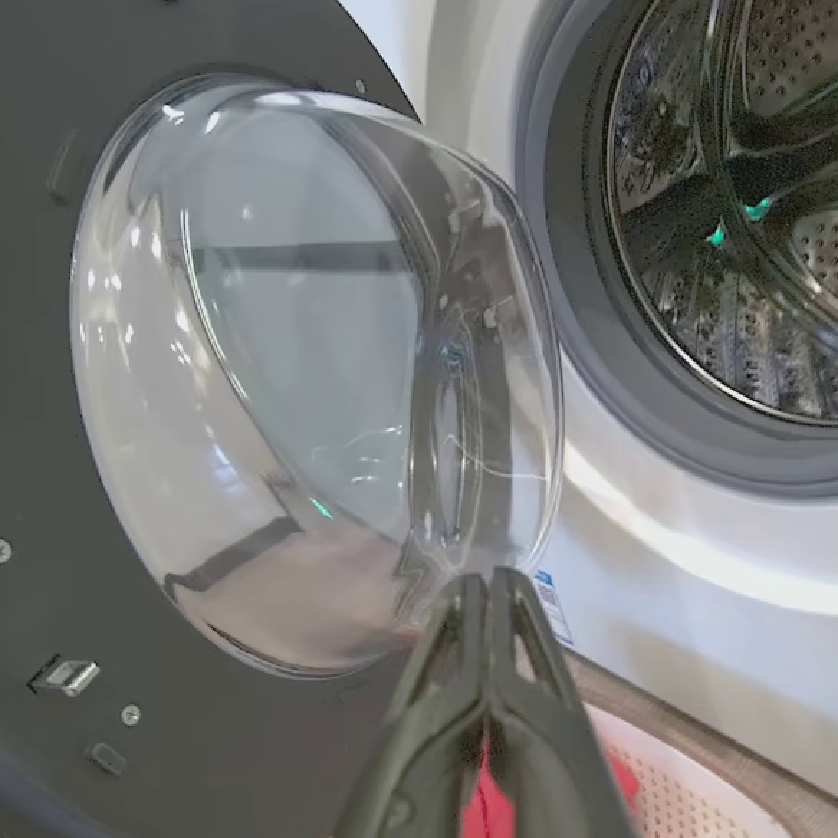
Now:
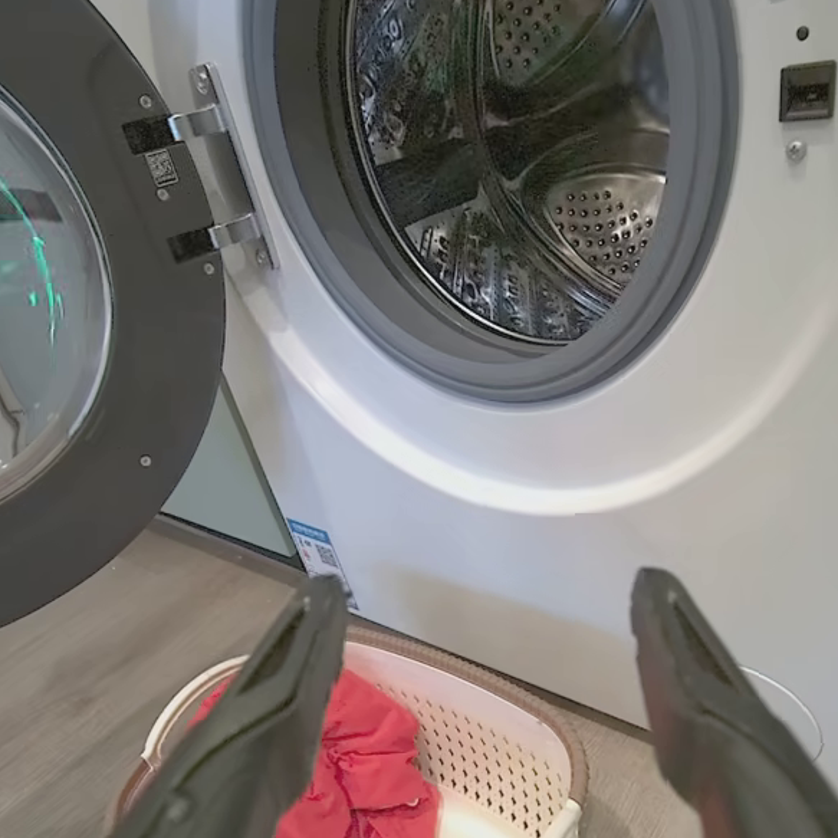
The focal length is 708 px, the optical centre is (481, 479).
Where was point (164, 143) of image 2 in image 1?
hidden
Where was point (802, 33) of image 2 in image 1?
out of view
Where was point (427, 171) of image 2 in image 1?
[670, 215]
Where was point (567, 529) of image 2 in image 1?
[811, 622]
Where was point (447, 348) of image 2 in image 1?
[693, 430]
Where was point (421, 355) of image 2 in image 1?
[665, 434]
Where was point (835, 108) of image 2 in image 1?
out of view
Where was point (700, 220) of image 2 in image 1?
out of view
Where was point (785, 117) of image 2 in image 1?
out of view
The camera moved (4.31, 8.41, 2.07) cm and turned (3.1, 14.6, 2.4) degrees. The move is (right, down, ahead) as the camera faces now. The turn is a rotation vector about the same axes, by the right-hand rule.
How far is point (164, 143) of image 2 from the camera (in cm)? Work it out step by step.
In image 1: hidden, so can't triangulate
Depth ~ 48.0 cm
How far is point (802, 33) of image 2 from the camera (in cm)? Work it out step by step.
In image 1: out of view, so can't triangulate
Depth ~ 28.5 cm
